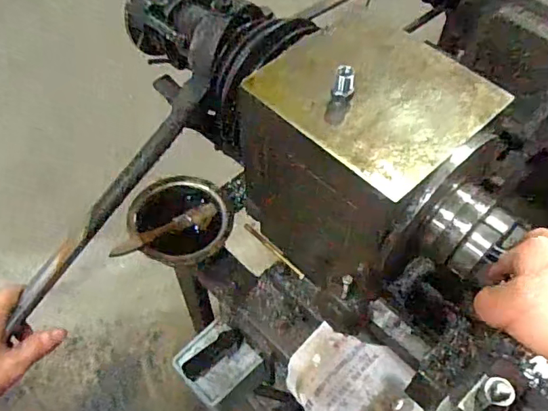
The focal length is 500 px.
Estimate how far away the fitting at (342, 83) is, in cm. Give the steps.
Edge pixels: (349, 65), (340, 101)
True span ≈ 2.9 cm
Span in the image = √((349 − 340)² + (101 − 65)²) = 37 px
Distance = focal length × true span ÷ span in the image = 500 × 2.9 ÷ 37 = 39.2 cm
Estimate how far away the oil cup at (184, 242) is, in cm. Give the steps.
Edge pixels: (126, 220), (232, 220)
True span ≈ 14.2 cm
Span in the image = 232 − 126 = 106 px
Distance = focal length × true span ÷ span in the image = 500 × 14.2 ÷ 106 = 67.0 cm
